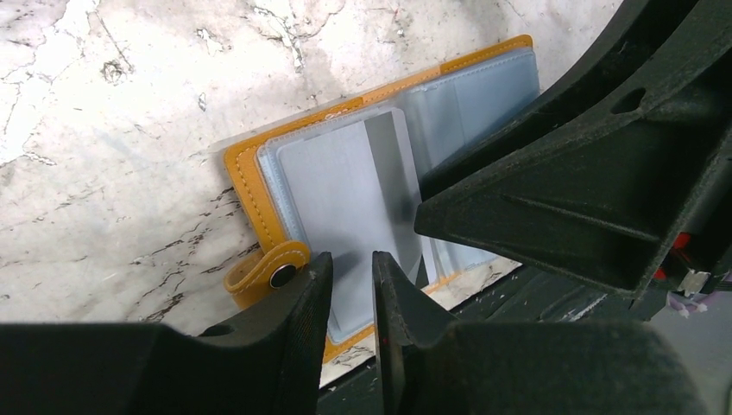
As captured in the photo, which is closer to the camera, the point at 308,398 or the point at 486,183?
the point at 308,398

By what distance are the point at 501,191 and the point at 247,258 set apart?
0.098 meters

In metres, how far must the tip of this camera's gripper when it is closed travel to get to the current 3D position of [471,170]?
0.063

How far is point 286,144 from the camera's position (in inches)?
5.28

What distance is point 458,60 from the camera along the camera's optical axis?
0.171 m

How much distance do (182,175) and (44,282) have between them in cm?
5.1

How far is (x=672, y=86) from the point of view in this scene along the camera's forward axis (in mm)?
96

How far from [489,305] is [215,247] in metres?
0.161

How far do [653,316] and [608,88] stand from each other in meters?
0.299

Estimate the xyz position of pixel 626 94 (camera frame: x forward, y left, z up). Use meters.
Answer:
(0.107, -0.074, 0.034)

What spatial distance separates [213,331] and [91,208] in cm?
7.5

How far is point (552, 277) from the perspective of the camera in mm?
250

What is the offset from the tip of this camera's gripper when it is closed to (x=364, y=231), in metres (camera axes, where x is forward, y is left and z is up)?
(0.005, -0.005, 0.011)

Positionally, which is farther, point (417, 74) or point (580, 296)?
point (580, 296)

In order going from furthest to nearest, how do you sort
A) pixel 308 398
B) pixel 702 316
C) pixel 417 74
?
pixel 702 316, pixel 417 74, pixel 308 398

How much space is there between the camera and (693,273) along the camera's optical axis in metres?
0.119

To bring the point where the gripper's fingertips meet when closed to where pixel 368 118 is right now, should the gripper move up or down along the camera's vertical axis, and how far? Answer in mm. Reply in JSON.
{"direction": "up", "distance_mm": 55}

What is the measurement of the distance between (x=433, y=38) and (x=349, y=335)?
136 mm

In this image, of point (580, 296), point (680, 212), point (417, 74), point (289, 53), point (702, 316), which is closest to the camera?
point (680, 212)

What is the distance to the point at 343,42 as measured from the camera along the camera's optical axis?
0.144m

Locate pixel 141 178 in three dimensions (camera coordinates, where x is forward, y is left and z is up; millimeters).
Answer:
(120, 74, 11)

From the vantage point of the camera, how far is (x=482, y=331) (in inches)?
1.32

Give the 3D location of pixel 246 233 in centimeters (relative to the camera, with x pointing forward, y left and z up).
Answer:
(14.1, 4.6, -0.8)

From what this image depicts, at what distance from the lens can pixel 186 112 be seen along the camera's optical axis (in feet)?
0.402

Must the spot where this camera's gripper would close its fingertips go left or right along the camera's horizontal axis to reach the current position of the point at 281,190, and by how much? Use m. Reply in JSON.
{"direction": "left", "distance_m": 0.025}

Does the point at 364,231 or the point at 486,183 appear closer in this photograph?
the point at 486,183

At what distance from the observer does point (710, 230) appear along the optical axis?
120 mm
